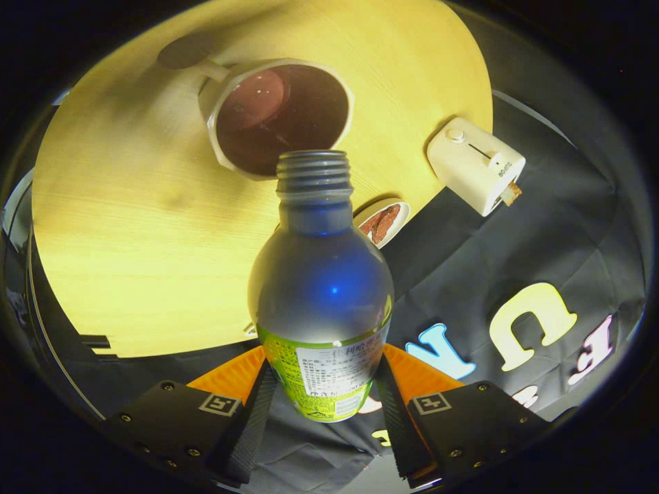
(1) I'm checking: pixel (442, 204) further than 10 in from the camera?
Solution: yes
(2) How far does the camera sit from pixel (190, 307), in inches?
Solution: 15.1
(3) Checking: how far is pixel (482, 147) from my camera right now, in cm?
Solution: 31.6
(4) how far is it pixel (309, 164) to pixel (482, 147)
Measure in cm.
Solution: 43.0
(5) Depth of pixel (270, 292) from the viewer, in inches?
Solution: 3.1
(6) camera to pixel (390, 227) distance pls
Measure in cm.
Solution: 58.8
